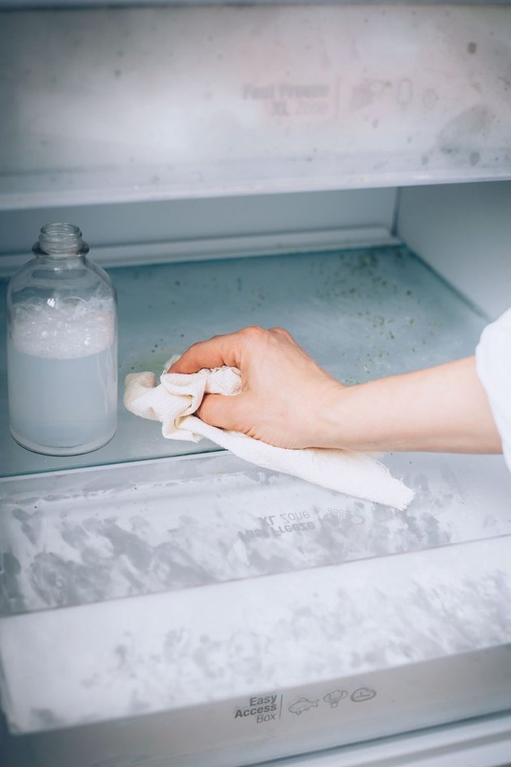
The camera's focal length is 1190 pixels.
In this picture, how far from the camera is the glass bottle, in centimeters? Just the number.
83.5
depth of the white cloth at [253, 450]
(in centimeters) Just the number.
84.7
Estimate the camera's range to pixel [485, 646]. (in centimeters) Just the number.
74.5
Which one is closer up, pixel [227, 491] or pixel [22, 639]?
pixel [22, 639]
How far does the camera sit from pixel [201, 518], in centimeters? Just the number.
80.7
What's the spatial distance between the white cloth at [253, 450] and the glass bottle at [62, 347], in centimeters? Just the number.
15.3
